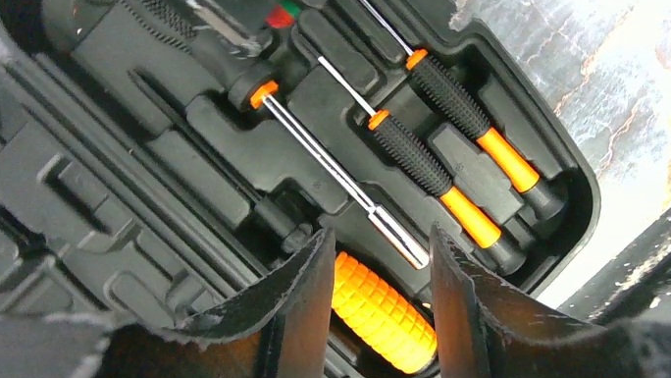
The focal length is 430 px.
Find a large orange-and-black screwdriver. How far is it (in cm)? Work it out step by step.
Location: (454, 101)
Edge pixels: (443, 112), (466, 91)
Apparent size = sqrt((466 - 443)^2 + (112 - 91)^2) = 31 px
Actual size: about 1.4 cm
Distance = focal length * actual size / apparent size = 430 * 1.4 / 31 = 19.4 cm
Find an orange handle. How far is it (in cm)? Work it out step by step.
Location: (373, 308)
Edge pixels: (358, 334), (398, 293)
Apparent size = sqrt((398 - 358)^2 + (334 - 293)^2) = 57 px
Actual size: about 2.6 cm
Distance = focal length * actual size / apparent size = 430 * 2.6 / 57 = 19.6 cm
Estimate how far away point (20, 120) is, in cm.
19.6
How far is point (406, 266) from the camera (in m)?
0.203
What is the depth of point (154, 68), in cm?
18.8
